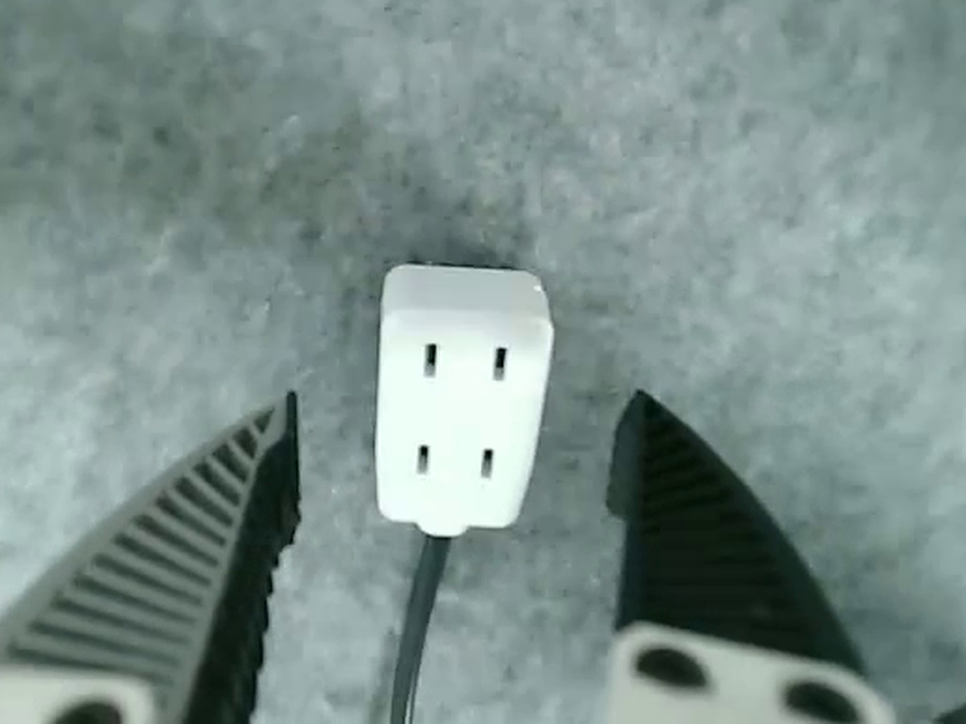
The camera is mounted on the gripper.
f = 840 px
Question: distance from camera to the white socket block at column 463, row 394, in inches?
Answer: 5.9 inches

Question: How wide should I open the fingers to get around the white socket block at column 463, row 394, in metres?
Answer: 0.029 metres

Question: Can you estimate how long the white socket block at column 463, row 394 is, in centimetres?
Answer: 5.3 centimetres

